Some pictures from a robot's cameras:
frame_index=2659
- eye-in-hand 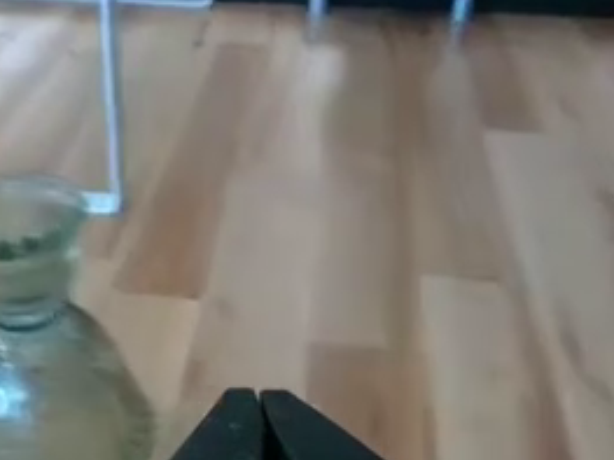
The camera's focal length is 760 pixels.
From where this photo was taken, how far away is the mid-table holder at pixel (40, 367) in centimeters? I'd estimate 20.5 centimeters.
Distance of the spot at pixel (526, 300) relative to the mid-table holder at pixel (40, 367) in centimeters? That's roughly 20.6 centimeters.
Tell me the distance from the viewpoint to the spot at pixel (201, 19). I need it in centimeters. Approximately 59.0 centimeters.
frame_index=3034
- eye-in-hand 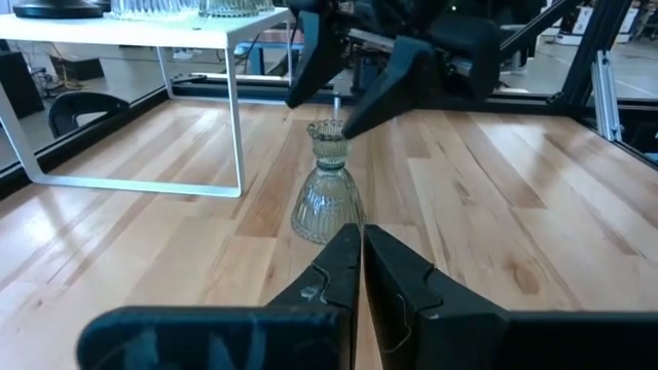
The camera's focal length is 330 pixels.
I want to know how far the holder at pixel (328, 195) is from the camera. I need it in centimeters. Depth: 27.7 centimeters.
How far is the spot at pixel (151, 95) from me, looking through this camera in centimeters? Around 57.1 centimeters.
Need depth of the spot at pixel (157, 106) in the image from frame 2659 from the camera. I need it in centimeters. 45.6 centimeters or so.
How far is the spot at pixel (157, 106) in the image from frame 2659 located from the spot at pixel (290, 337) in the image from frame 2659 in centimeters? About 21.6 centimeters apart.
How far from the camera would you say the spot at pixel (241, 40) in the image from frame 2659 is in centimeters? 55.6 centimeters, roughly.
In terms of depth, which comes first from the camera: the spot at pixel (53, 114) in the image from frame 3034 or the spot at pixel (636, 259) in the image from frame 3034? The spot at pixel (636, 259) in the image from frame 3034, it seems.
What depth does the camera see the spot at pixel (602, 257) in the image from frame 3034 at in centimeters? The spot at pixel (602, 257) in the image from frame 3034 sits about 28.6 centimeters away.
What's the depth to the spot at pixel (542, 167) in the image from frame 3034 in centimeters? It's roughly 42.8 centimeters from the lens.
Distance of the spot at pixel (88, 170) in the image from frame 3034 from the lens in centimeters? The depth is 37.8 centimeters.
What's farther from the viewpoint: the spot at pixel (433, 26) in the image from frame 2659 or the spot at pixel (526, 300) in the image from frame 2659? Looks like the spot at pixel (433, 26) in the image from frame 2659.
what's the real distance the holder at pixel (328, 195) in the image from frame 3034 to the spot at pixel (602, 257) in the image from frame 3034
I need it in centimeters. roughly 24.4 centimeters
